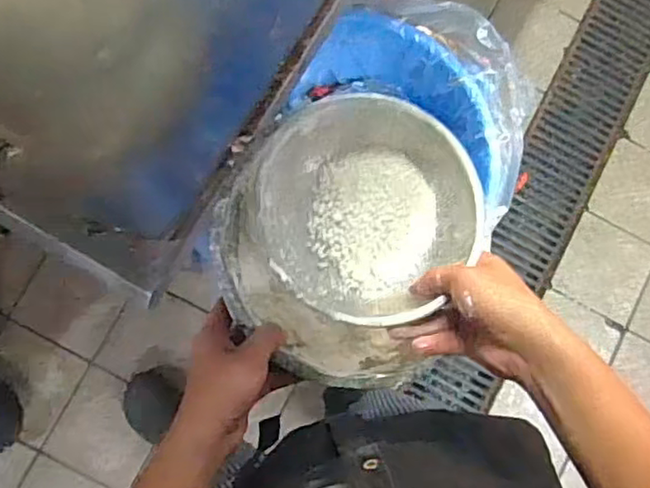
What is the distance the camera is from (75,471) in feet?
4.75

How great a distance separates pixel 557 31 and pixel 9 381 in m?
1.50

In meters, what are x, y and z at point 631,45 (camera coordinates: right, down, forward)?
(0.764, -0.495, 1.475)

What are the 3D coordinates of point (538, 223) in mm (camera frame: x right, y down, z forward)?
(521, -51, 1478)

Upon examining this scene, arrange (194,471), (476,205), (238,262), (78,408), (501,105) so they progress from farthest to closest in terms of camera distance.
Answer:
(78,408) → (501,105) → (238,262) → (476,205) → (194,471)

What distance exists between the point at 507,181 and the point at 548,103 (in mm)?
657

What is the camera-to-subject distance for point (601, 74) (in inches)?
58.56

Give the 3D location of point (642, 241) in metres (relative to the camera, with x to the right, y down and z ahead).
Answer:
(0.769, -0.008, 1.452)

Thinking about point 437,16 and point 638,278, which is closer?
point 437,16

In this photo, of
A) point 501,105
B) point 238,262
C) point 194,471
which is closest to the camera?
point 194,471

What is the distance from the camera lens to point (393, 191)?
0.56 meters

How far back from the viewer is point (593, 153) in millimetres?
1483

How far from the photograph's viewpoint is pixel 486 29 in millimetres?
909

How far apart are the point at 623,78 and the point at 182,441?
4.671ft

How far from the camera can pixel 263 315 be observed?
1.988ft

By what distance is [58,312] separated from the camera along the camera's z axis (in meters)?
1.43

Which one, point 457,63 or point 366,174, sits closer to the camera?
point 366,174

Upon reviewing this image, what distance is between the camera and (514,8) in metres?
1.51

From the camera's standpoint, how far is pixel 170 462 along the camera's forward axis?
1.527 feet

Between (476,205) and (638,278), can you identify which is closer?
(476,205)

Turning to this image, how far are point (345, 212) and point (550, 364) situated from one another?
0.22 m

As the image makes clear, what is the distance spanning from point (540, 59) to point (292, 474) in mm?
1344

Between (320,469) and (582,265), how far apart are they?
1.20 meters
